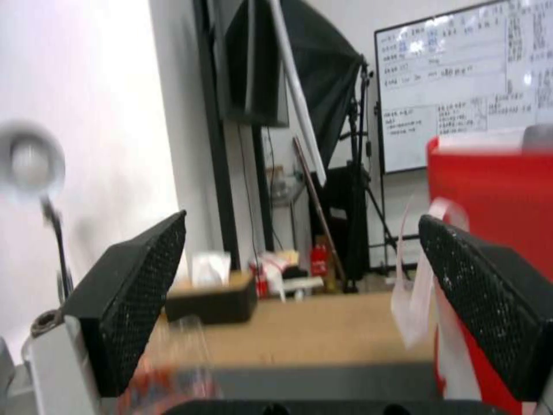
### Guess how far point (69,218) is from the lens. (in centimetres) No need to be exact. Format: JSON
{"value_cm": 91}

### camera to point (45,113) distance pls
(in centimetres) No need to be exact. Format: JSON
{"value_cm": 87}

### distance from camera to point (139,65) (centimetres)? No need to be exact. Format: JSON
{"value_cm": 78}

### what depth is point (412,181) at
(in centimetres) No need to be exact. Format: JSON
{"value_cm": 253}

